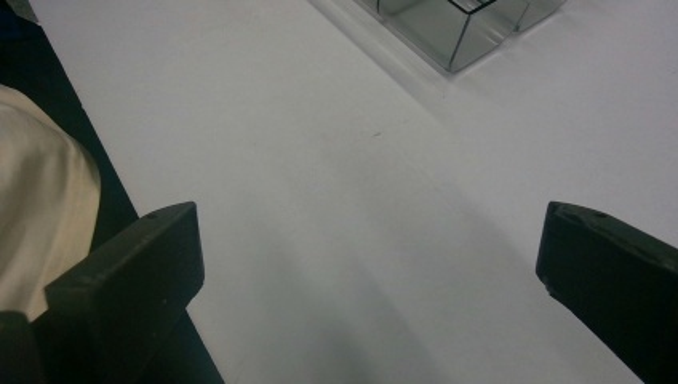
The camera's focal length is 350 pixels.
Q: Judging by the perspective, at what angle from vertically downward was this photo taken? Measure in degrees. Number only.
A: 27
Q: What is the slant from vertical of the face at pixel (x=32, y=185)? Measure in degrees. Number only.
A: 52
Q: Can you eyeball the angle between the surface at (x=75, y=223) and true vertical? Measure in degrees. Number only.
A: 83
